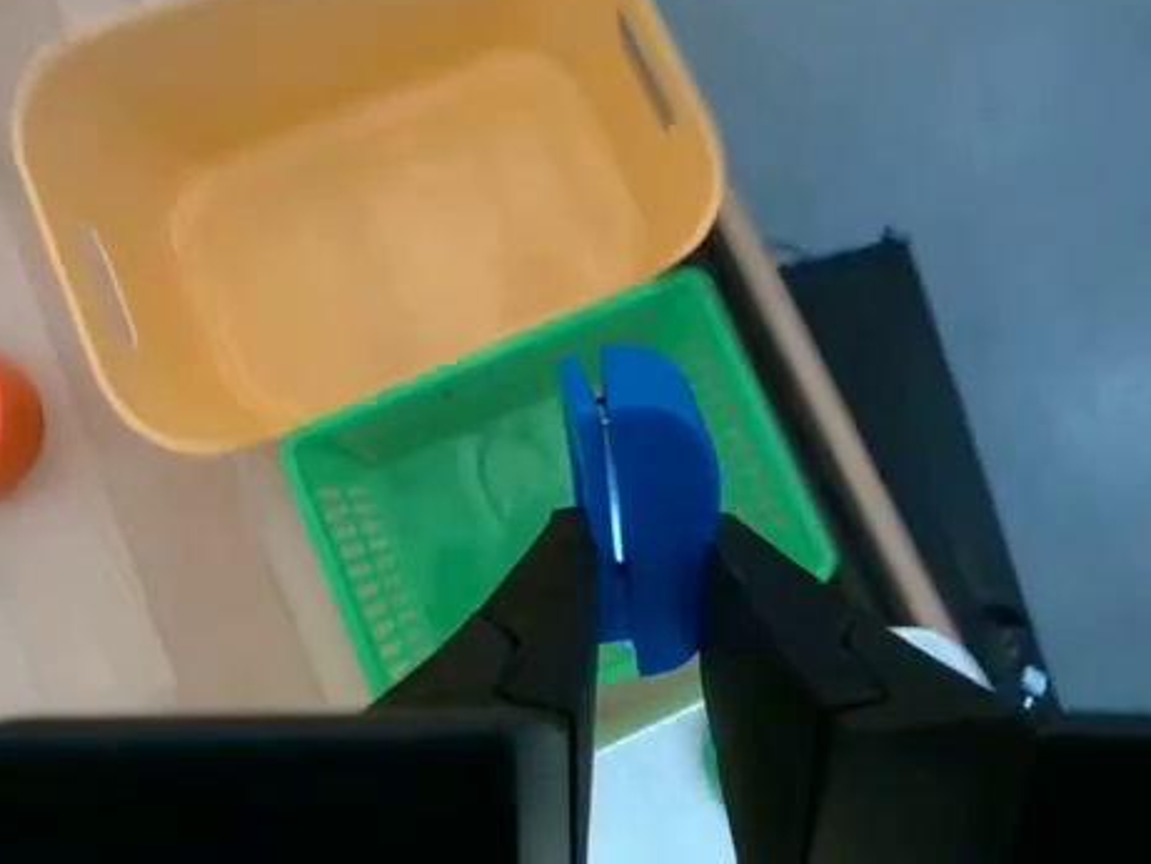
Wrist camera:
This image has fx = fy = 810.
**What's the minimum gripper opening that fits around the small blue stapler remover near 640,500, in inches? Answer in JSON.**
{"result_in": 0.6}

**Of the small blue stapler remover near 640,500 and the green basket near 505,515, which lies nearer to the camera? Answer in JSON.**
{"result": "small blue stapler remover"}

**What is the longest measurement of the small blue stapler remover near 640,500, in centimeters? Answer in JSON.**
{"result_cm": 3.9}

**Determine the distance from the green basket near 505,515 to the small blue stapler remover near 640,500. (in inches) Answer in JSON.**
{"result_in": 8.8}

